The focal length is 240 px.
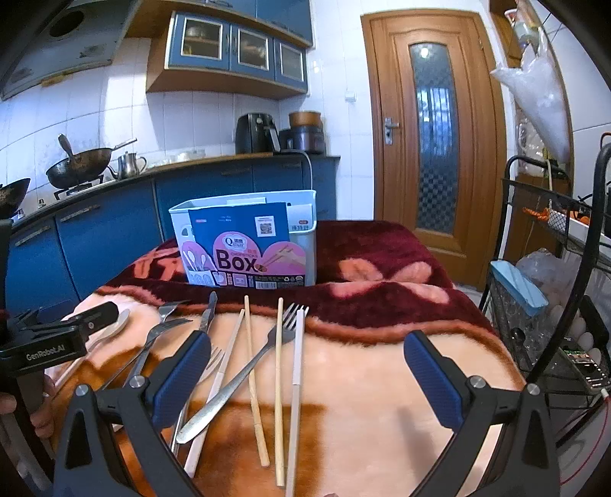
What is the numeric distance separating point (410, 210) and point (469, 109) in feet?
2.60

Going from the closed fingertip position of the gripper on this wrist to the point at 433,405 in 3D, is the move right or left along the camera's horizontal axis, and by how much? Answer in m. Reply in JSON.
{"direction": "right", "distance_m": 0.049}

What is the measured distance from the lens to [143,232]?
2.159ft

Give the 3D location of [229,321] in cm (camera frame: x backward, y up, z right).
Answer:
(-22.7, -5.8, -7.8)

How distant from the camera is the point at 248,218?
242 mm

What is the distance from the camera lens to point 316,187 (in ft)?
4.66

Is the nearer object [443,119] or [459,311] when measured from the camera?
[459,311]

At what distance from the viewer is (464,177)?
108.4 centimetres

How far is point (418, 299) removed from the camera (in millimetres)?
240

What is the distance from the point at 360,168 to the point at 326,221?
1108mm

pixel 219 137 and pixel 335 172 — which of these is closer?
pixel 219 137

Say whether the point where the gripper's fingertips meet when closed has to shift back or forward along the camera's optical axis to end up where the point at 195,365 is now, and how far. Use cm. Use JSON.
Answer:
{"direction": "back", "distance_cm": 4.4}

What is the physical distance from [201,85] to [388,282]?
146.4 centimetres

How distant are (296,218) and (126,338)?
26.1 centimetres

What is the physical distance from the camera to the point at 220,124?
1.26 metres

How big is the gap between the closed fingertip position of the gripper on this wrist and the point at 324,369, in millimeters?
61

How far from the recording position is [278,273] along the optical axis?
277 millimetres

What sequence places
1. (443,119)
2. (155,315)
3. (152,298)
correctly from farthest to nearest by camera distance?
(443,119)
(152,298)
(155,315)

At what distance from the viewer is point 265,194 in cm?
29.9

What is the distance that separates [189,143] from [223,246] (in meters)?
1.27

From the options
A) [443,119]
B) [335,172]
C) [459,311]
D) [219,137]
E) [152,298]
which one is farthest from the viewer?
[335,172]

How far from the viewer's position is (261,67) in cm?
102.5

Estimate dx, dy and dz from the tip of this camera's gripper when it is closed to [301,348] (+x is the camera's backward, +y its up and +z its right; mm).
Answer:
(-56, -32, -5)

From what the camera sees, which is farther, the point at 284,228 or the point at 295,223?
the point at 295,223

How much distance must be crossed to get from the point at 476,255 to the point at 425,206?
0.46 metres

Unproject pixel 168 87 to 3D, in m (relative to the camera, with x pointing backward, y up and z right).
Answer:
(-0.844, 0.986, -0.759)

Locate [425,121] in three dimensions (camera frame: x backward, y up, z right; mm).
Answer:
(-1087, 870, 727)
